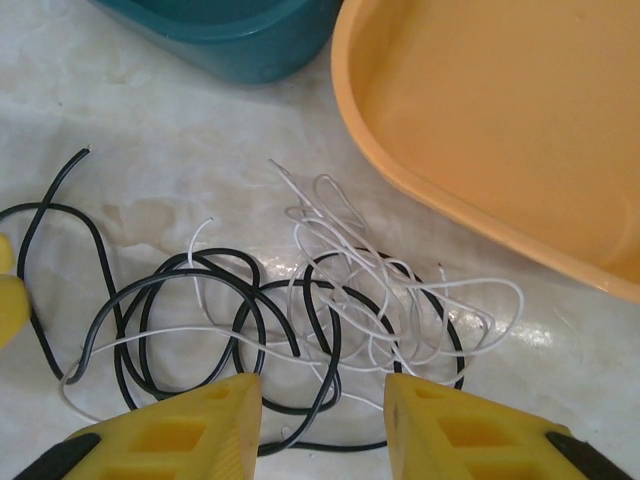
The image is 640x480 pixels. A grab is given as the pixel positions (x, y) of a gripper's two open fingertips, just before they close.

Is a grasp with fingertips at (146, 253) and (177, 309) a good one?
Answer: Yes

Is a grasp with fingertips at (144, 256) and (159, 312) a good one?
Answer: Yes

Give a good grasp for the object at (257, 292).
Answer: [[119, 269], [156, 315]]

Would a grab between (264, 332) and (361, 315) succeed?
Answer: No

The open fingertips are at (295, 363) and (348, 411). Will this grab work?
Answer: Yes

